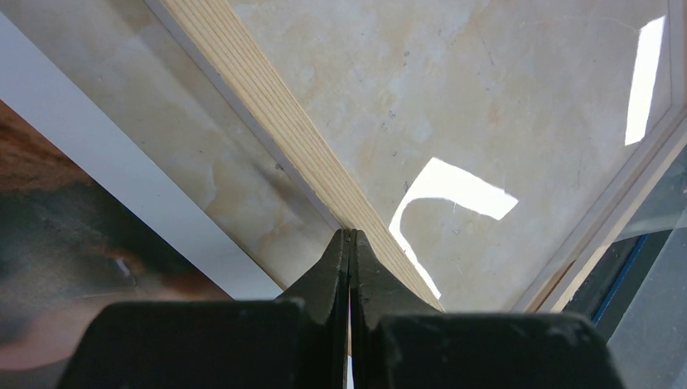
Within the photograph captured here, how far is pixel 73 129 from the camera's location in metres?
0.11

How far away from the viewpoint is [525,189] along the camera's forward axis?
0.786 ft

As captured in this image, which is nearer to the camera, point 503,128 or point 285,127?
point 285,127

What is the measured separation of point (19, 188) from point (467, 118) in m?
0.19

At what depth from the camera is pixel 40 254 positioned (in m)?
0.11

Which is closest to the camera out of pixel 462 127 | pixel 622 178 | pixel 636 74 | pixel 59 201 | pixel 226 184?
pixel 59 201

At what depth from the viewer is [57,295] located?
11.6cm

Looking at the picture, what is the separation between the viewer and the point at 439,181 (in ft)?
0.64

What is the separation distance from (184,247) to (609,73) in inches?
11.86

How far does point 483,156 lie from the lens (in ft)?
0.69

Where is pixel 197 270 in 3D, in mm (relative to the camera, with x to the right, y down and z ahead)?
(-55, 29, 136)

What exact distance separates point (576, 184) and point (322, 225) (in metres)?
0.22

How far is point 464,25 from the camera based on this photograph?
177 millimetres

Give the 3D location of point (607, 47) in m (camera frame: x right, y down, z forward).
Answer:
(0.185, -0.104, 0.245)

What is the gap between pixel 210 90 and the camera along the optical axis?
127 millimetres

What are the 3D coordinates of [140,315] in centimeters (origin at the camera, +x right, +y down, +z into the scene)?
(-1.8, 1.1, 3.3)

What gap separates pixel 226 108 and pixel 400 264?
104mm

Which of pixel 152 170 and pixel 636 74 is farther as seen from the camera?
pixel 636 74

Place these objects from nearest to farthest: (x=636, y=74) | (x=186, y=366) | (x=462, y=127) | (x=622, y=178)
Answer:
(x=186, y=366), (x=462, y=127), (x=636, y=74), (x=622, y=178)

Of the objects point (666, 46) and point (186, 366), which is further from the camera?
point (666, 46)

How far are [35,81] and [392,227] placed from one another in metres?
0.15

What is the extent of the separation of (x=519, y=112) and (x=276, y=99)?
0.16 m

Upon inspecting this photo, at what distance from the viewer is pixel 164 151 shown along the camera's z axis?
0.409 feet
